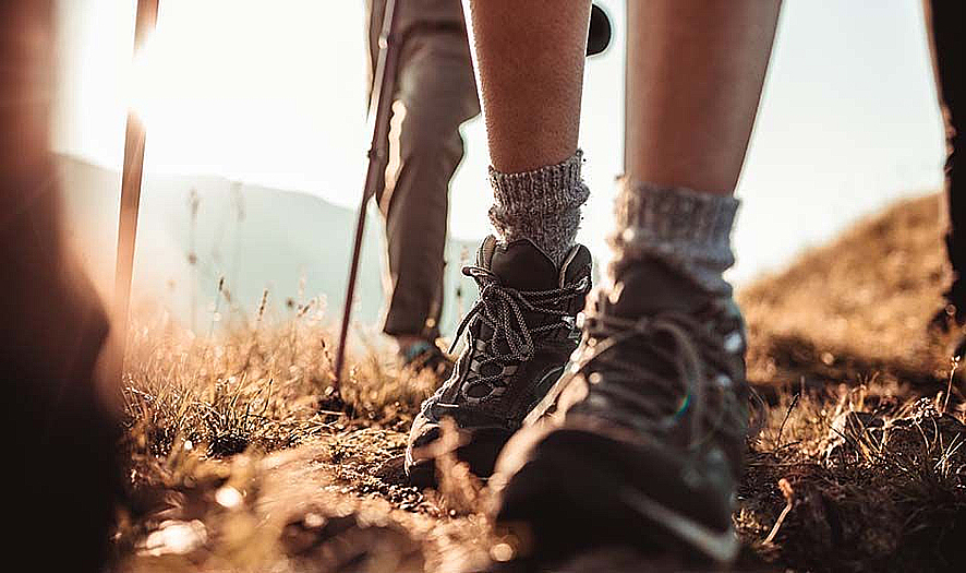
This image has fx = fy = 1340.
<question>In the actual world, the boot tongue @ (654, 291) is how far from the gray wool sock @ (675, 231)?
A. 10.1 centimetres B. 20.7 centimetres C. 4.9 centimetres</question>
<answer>C.</answer>
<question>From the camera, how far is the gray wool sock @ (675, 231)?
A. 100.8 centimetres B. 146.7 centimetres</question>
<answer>A.</answer>
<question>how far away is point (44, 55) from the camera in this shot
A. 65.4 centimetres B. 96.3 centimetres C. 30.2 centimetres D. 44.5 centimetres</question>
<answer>B.</answer>
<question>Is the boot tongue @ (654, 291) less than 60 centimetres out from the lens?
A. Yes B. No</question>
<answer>B.</answer>
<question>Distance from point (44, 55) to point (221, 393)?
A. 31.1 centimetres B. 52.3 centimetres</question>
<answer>B.</answer>
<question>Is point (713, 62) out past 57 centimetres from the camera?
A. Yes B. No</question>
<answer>A.</answer>
